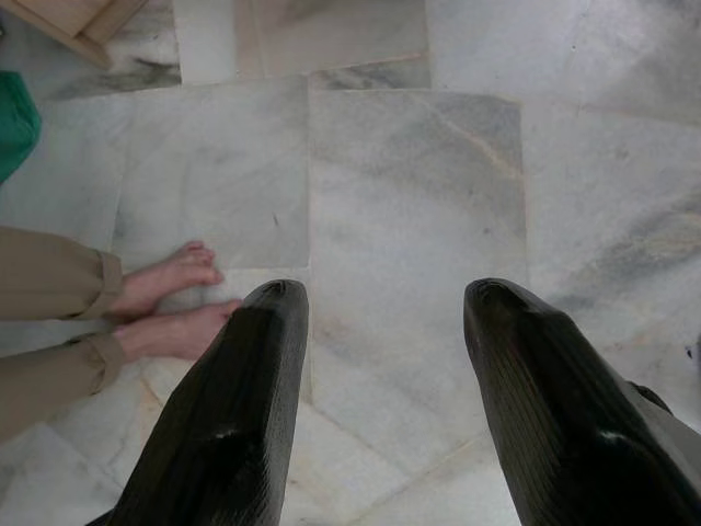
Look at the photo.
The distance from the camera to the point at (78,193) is 34 inches.
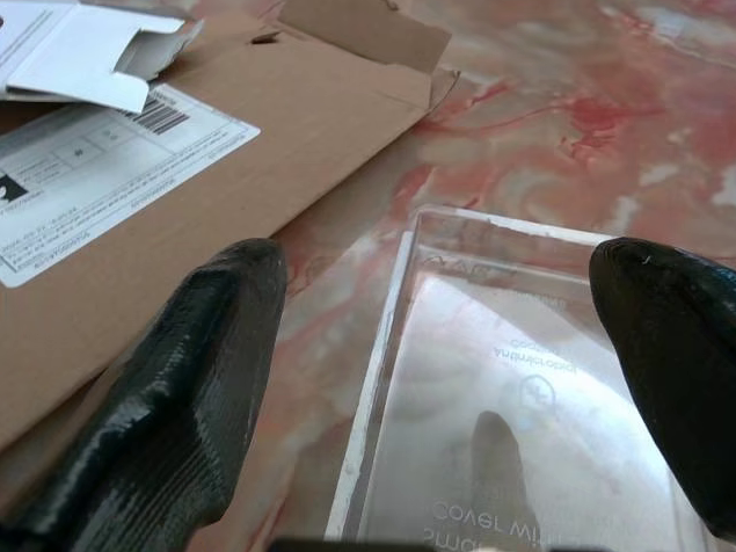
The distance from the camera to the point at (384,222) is 8 inches.
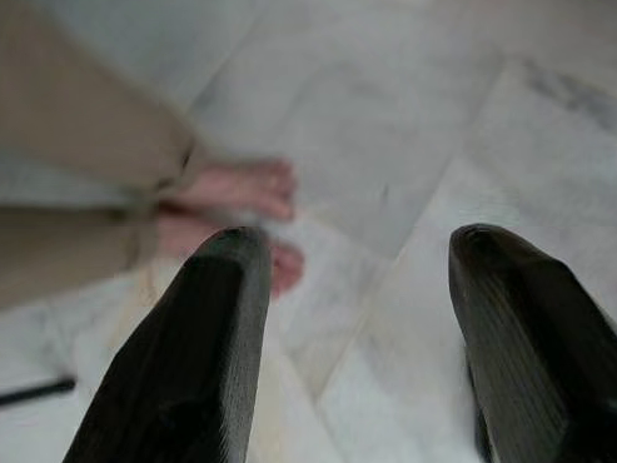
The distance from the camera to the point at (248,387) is 3 inches.
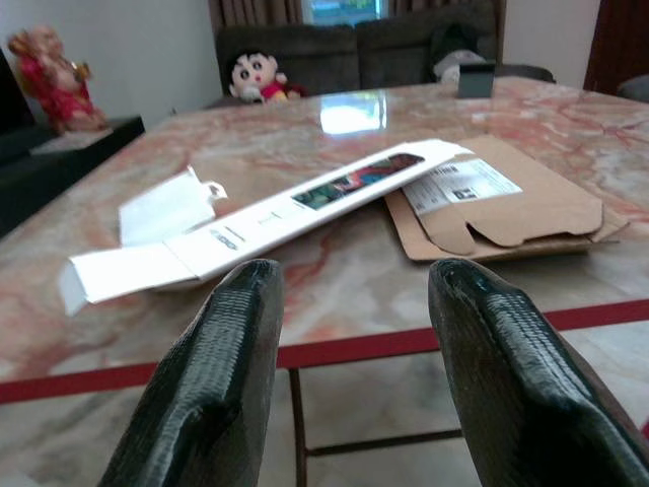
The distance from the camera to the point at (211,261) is 11 inches.
